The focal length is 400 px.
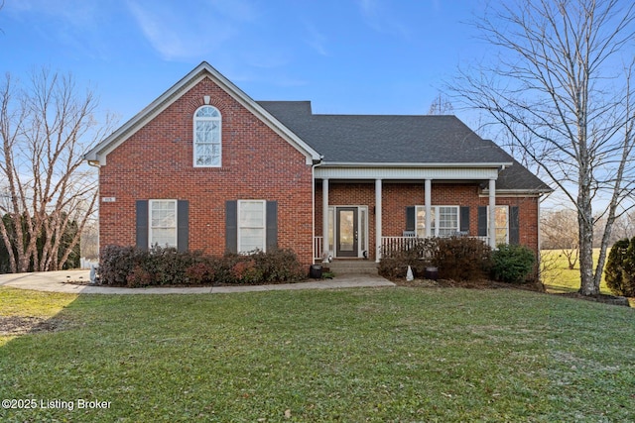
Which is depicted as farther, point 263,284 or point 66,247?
point 66,247

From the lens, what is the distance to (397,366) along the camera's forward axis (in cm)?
464

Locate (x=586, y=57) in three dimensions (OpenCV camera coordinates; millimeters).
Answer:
(8046, -4593, 11977)

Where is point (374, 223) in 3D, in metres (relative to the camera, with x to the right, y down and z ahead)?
(2.28, 0.48, 16.03)

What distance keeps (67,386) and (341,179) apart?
1210 centimetres

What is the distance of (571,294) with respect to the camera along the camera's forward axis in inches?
477

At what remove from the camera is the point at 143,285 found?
11422mm

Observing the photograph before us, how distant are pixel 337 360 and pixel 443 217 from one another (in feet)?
41.1

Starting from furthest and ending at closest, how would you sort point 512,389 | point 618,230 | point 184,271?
point 618,230 → point 184,271 → point 512,389

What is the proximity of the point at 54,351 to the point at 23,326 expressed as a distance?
84.4 inches

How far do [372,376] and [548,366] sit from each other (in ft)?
7.13

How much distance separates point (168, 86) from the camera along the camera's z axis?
12.6 m

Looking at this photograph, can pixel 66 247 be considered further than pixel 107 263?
Yes

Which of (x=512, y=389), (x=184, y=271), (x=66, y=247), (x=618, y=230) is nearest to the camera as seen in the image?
(x=512, y=389)

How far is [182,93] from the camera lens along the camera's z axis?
12.9 m

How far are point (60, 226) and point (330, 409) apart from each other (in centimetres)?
2374

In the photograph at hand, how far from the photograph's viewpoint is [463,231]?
52.8 feet

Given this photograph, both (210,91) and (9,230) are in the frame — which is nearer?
(210,91)

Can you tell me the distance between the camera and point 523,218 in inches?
640

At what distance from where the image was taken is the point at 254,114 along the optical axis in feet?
43.1

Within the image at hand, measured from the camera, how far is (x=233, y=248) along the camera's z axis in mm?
12898

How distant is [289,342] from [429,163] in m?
10.5

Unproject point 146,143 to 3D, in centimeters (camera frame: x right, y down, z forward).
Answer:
(-550, -220, 1288)
